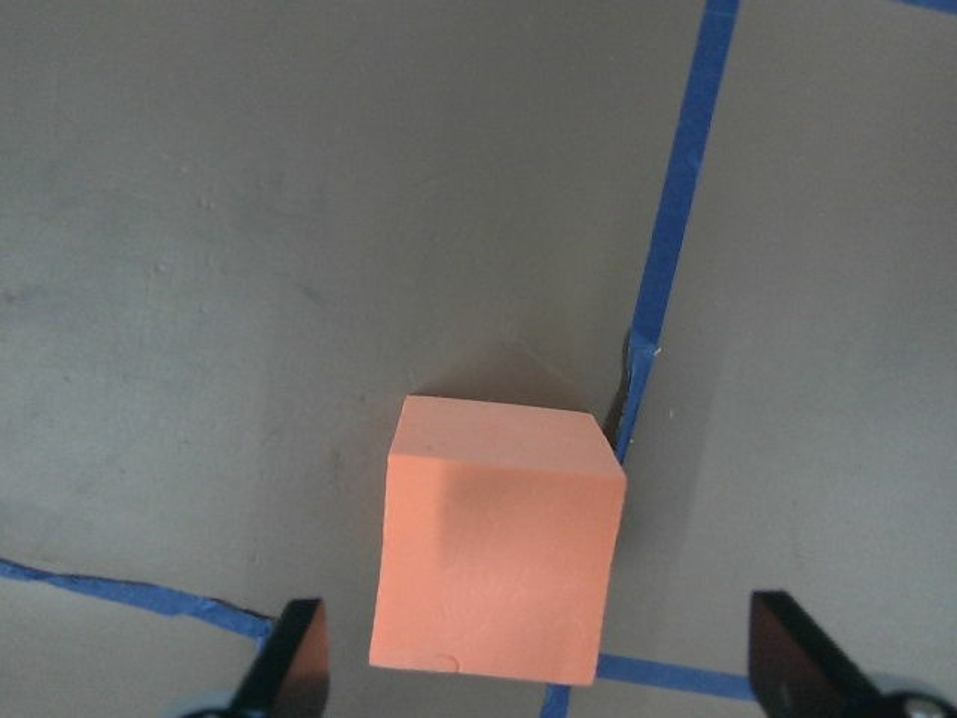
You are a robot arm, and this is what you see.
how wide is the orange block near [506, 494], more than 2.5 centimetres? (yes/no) yes
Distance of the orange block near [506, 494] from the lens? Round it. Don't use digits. seventeen centimetres
